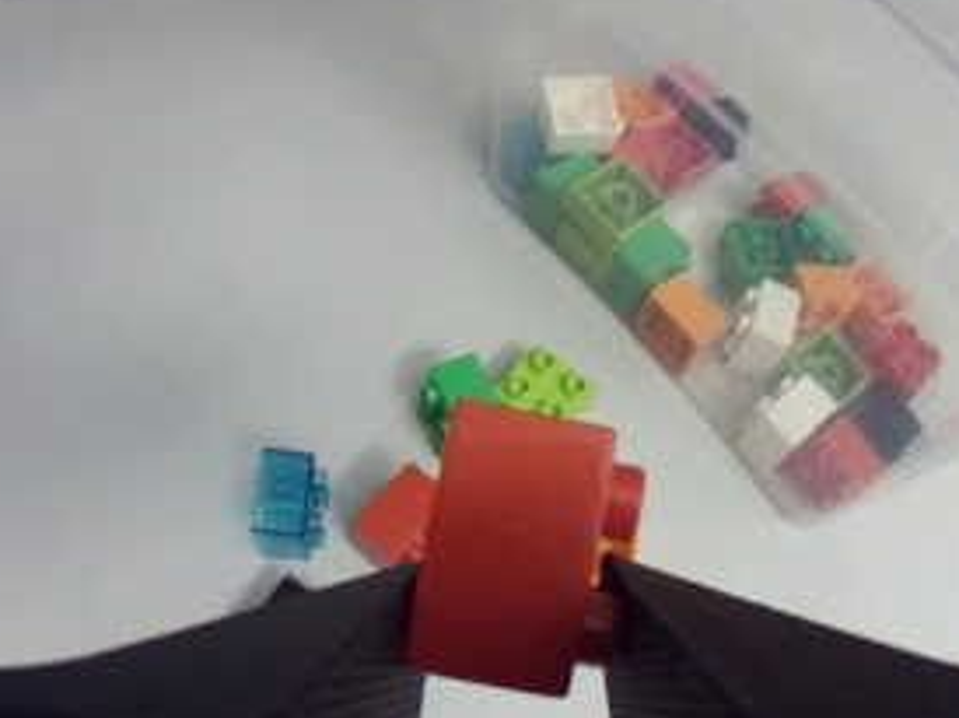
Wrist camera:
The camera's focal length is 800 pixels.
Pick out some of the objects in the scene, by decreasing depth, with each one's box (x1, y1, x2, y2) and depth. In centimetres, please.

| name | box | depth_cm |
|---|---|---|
| lime green toy brick | [525, 154, 602, 238] | 34.4 |
| orange toy brick | [634, 273, 728, 375] | 31.9 |
| lime green toy brick | [497, 347, 595, 417] | 31.4 |
| green toy brick | [598, 217, 690, 322] | 31.0 |
| white toy brick | [539, 77, 623, 154] | 30.1 |
| lime green toy brick | [416, 354, 497, 452] | 29.6 |
| white toy brick | [735, 378, 840, 473] | 28.5 |
| white toy brick | [721, 280, 802, 378] | 27.4 |
| blue toy brick | [252, 448, 329, 560] | 26.5 |
| orange toy brick | [350, 462, 434, 567] | 26.4 |
| green toy brick | [718, 217, 791, 294] | 25.9 |
| lime green toy brick | [777, 329, 868, 403] | 25.6 |
| orange toy brick | [791, 263, 861, 333] | 23.7 |
| green toy brick | [788, 203, 858, 266] | 22.9 |
| orange toy brick | [406, 403, 616, 697] | 8.6 |

